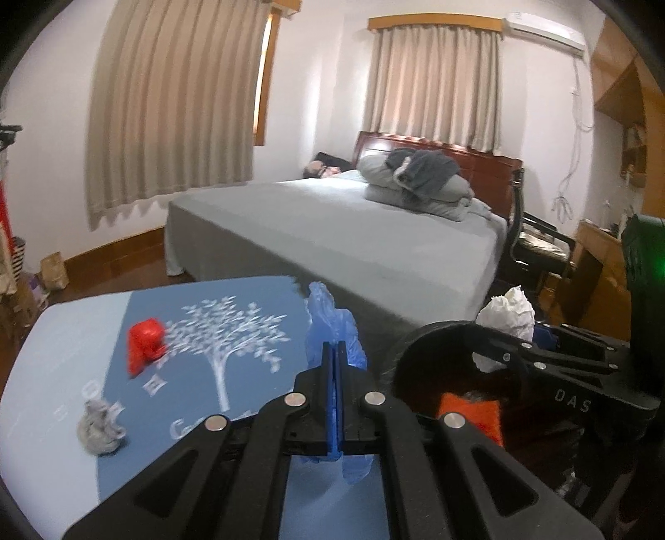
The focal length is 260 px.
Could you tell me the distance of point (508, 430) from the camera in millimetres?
291

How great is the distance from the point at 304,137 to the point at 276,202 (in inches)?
72.17

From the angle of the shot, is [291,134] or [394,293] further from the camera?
[291,134]

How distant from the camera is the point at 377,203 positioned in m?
1.589

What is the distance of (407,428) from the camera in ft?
0.203

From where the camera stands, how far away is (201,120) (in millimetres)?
1540

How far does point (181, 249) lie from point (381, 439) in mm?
1603

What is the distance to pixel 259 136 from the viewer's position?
2123 millimetres

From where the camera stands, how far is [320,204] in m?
1.304

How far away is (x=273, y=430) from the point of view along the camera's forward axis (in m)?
0.062

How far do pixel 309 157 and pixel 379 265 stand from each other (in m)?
2.573

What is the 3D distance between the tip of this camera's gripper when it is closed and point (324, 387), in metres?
0.044

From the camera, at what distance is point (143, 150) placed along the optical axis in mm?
1285

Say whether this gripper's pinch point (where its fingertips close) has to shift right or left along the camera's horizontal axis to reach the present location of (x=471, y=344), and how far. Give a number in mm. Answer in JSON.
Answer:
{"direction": "right", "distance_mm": 91}

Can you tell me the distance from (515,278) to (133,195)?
300.3 cm

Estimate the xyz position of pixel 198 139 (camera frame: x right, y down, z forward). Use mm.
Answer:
(-1079, -1154, 1601)

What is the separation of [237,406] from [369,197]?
1.640 m

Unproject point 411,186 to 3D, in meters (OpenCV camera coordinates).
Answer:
(0.447, -0.549, 1.320)

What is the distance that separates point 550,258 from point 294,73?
2.867 m

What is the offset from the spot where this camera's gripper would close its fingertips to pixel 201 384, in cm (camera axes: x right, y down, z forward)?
(-15.3, 8.4, 12.2)

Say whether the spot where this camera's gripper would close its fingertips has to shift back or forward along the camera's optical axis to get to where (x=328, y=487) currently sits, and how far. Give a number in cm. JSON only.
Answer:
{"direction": "forward", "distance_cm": 4.2}

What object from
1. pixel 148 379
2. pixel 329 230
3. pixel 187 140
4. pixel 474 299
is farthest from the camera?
pixel 187 140

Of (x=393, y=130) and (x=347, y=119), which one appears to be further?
(x=347, y=119)

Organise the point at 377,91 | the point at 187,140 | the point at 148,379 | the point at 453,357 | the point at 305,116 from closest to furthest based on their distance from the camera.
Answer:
the point at 148,379, the point at 453,357, the point at 187,140, the point at 377,91, the point at 305,116

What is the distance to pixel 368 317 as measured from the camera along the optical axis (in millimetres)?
600

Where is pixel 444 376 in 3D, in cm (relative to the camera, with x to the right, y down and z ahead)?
(18.6, 15.4, 37.3)

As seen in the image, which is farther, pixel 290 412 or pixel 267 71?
pixel 267 71
